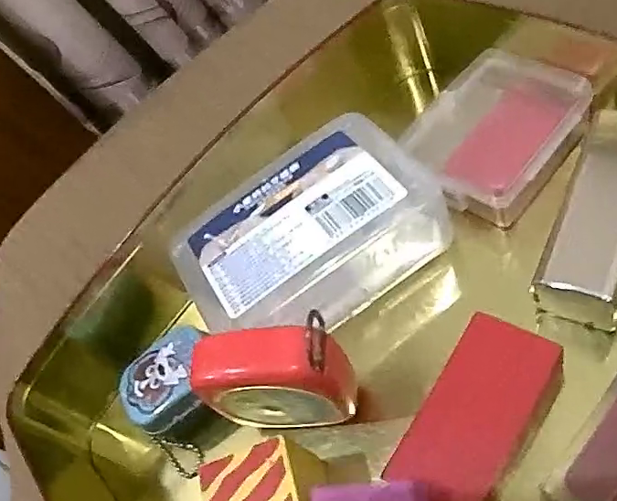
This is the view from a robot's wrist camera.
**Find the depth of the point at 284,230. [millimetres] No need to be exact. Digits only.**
186

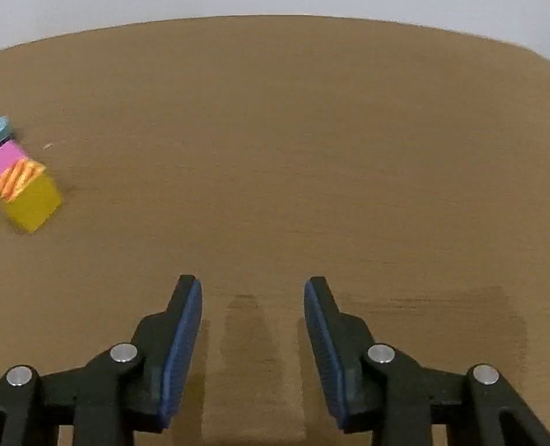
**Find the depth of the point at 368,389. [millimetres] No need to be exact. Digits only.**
78

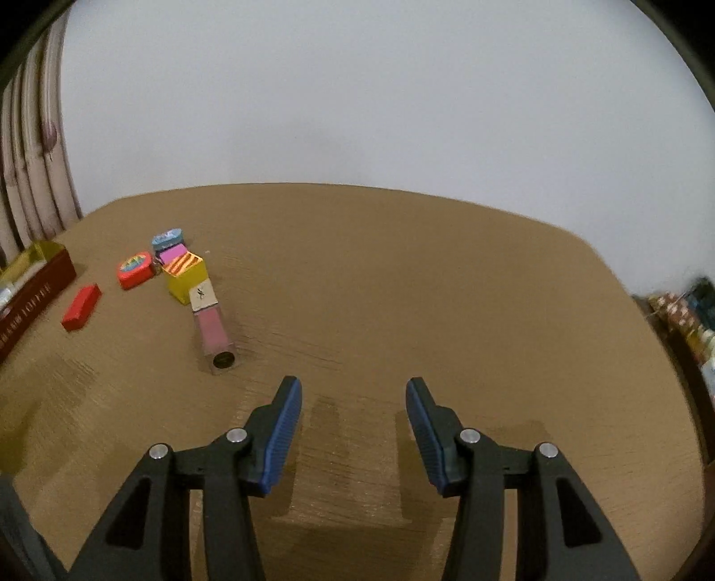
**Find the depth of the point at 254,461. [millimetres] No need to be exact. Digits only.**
65

